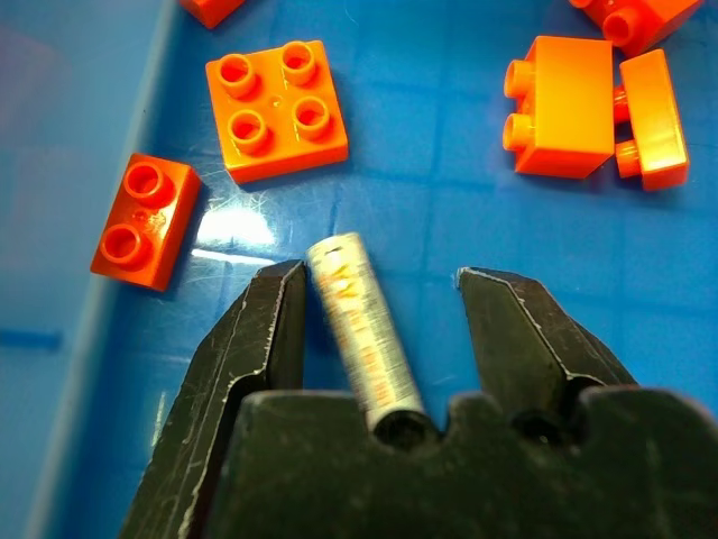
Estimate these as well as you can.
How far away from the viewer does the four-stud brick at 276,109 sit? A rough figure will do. around 11 cm
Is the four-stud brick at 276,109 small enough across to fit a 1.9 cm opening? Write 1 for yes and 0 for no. 0
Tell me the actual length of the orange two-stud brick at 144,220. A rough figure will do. around 3 cm
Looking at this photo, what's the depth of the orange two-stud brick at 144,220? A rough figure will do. around 10 cm
